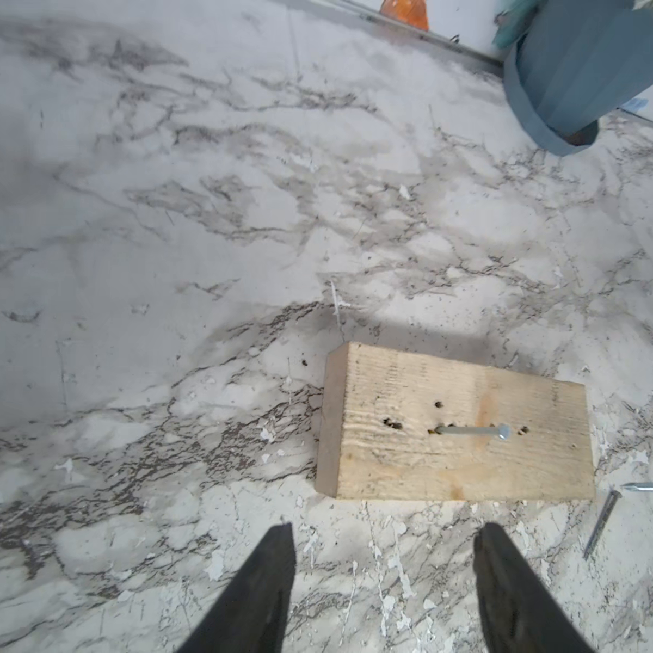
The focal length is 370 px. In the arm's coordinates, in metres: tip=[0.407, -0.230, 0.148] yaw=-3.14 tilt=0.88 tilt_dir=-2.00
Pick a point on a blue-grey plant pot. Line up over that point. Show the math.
Blue-grey plant pot: at (595, 50)
Going straight down, the gripper lands at: (270, 495)
Gap right in the image ≈ 0.220 m
Gap up in the image ≈ 0.327 m
Image right, in the arm's axes = (cos(yaw), sin(yaw)) = (cos(-3.14), sin(-3.14)) = (-1.000, -0.002)
Image up, in the arm's axes = (-sin(yaw), cos(yaw)) = (0.002, -1.000)
Move = gap right × image right + gap up × image up = 0.220 × (-1.000, -0.002) + 0.327 × (0.002, -1.000) = (-0.219, -0.327) m
New position = tip + move = (0.407, -0.230) + (-0.219, -0.327) = (0.188, -0.557) m
Length of the move = √((-0.219)² + (-0.327)²) = 0.394 m
Lined up before moving (within 0.02 m)? 0.394 ≥ 0.02, so no
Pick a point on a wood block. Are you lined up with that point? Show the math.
Wood block: at (395, 395)
Going straight down, the gripper lands at: (270, 495)
Gap right in the image ≈ 0.057 m
Gap up in the image ≈ 0.051 m
Image right, in the arm's axes = (cos(yaw), sin(yaw)) = (cos(-3.14), sin(-3.14)) = (-1.000, -0.002)
Image up, in the arm's axes = (-sin(yaw), cos(yaw)) = (0.002, -1.000)
Move = gap right × image right + gap up × image up = 0.057 × (-1.000, -0.002) + 0.051 × (0.002, -1.000) = (-0.057, -0.051) m
New position = tip + move = (0.407, -0.230) + (-0.057, -0.051) = (0.350, -0.281) m
Length of the move = √((-0.057)² + (-0.051)²) = 0.076 m
Lined up (within 0.02 m)? 0.076 ≥ 0.02, so no
